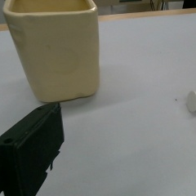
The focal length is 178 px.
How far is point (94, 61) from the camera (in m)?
0.20
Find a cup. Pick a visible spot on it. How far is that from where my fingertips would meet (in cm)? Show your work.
Where the fingertips would meet: pixel (139, 109), depth ≈ 11.4 cm
Cup: pixel (53, 49), depth ≈ 17.1 cm
Forward = object depth − fingertip depth = 17.1 − 11.4 = 5.7 cm
Right of the fingertips ≈ -7.8 cm
Down from the fingertips ≈ -5.5 cm
Straight-line distance = √(forward² + right² + down²) = √(5.7² + (-7.8)² + (-5.5)²) = 11.1 cm
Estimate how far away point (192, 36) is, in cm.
40.5
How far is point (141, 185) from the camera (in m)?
0.16
